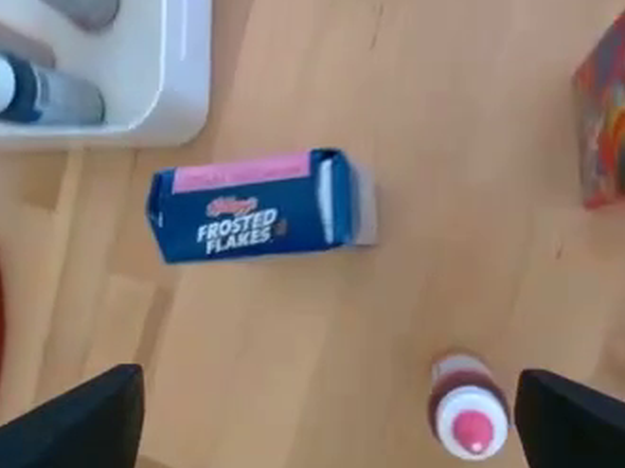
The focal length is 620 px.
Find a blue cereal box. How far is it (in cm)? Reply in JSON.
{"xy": [254, 205], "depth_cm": 22.7}
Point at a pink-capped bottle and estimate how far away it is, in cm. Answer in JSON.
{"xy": [466, 410], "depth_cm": 24.3}
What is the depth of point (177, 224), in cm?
23.7
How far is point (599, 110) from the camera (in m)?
0.28
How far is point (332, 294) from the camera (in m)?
0.35
